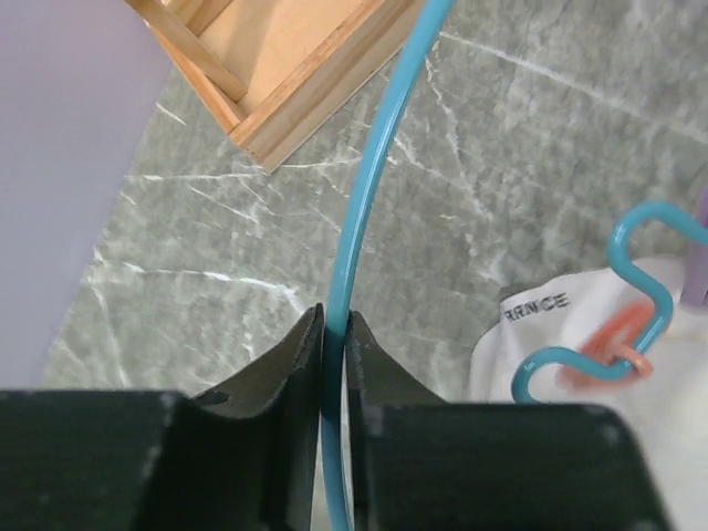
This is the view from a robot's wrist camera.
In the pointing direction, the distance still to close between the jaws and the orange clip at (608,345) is 3.7 cm.
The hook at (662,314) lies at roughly 22.8 cm from the camera.
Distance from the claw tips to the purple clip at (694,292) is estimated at 21.2 cm.
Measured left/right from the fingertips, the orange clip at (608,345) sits 14.5 cm right.
